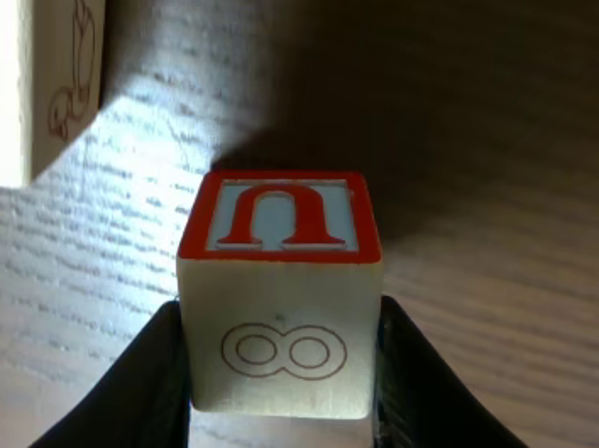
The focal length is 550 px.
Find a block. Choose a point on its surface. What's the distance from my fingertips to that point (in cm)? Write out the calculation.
Where the fingertips would meet: at (269, 348), depth ≈ 9.5 cm
Block: at (281, 247), depth ≈ 8.2 cm
Ahead = object depth - fingertip depth = 8.2 - 9.5 = -1.3 cm
Right of the fingertips ≈ 0.2 cm
Down from the fingertips ≈ -2.0 cm
Distance = sqrt(ahead^2 + right^2 + down^2) = sqrt((-1.3)^2 + 0.2^2 + (-2.0)^2) = 2.4 cm
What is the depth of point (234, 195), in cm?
9.6
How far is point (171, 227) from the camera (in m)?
0.111
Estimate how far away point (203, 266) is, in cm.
7.9
